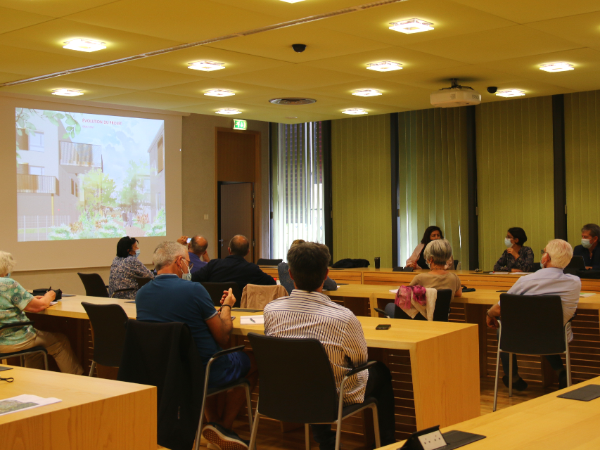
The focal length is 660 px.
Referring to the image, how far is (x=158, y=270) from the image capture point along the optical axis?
375cm

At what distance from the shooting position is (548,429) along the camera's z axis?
180cm

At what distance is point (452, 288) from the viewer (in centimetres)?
488

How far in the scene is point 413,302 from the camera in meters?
4.57

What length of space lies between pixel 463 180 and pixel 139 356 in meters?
7.31

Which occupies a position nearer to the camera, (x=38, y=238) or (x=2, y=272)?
(x=2, y=272)

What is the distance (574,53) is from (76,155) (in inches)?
255

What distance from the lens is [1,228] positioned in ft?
28.1

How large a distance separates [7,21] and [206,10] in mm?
1512

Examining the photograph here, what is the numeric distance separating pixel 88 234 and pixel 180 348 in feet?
21.9

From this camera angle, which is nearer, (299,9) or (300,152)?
(299,9)

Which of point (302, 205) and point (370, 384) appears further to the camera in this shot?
point (302, 205)

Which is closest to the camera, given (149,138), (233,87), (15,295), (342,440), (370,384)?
(370,384)

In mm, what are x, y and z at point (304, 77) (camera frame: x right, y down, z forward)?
(45, -1576, 7091)

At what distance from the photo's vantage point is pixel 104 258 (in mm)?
9646

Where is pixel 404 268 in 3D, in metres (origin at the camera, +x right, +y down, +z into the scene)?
(1.21, 0.51, 7.74)

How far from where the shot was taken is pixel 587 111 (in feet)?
28.5

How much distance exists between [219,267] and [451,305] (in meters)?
2.10

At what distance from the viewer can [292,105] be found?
8.92 meters

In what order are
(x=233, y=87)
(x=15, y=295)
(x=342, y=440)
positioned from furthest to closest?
1. (x=233, y=87)
2. (x=15, y=295)
3. (x=342, y=440)

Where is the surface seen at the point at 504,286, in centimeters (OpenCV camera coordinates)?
(205, 62, 665)

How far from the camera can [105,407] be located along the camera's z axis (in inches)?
86.0

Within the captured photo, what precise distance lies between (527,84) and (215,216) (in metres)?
5.52
